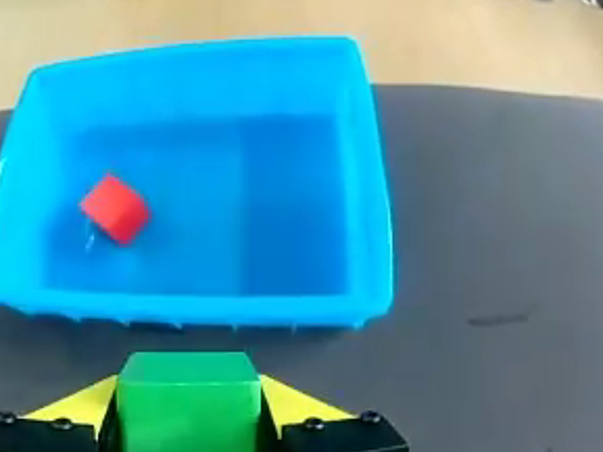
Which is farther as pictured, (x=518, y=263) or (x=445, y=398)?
(x=518, y=263)

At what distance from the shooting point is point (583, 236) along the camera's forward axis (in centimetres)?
28.3

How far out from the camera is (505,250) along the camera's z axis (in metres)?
0.279

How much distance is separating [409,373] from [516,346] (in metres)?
0.075

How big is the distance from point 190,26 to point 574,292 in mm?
1421

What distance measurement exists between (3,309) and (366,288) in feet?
0.823

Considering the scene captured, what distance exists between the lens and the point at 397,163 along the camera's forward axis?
305mm

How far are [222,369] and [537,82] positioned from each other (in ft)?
5.006

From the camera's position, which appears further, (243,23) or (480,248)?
(243,23)

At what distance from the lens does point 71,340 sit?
25.4 centimetres

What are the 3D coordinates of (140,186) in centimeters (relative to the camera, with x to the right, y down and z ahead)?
(-11.1, -2.8, 29.4)

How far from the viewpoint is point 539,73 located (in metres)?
1.293

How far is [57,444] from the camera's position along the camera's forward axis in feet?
0.209

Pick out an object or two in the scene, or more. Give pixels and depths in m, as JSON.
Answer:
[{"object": "green cube", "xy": [190, 428], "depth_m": 0.086}, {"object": "red cube", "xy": [113, 207], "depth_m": 0.255}, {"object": "box", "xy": [186, 278], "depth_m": 0.267}]

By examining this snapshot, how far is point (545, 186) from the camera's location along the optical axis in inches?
11.77

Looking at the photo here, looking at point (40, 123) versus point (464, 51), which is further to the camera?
point (464, 51)

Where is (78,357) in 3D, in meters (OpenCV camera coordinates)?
(-0.140, 0.087, 0.250)

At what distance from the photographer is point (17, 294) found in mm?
193
